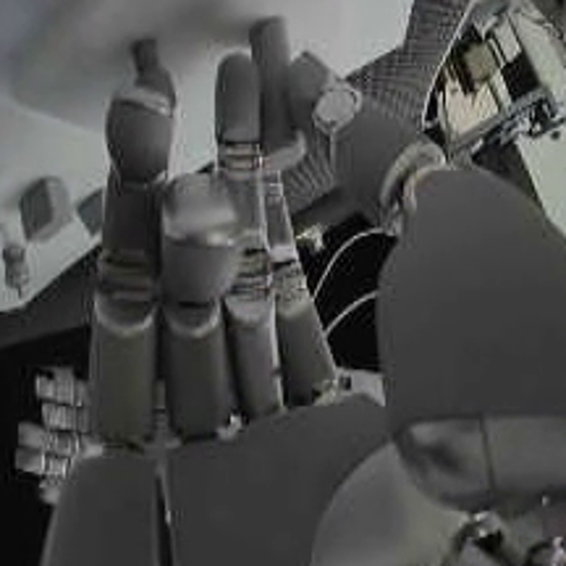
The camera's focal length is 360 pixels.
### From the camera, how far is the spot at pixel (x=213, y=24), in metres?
Around 0.111 metres.

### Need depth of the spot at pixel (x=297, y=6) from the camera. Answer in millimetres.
Maybe 125 millimetres.

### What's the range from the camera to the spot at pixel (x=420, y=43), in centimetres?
22.9 centimetres.

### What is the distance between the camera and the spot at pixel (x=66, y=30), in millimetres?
83 millimetres.

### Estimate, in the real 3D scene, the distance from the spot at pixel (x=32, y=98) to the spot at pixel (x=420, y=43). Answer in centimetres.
The distance is about 25.2 centimetres.

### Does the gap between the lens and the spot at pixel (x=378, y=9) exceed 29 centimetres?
no

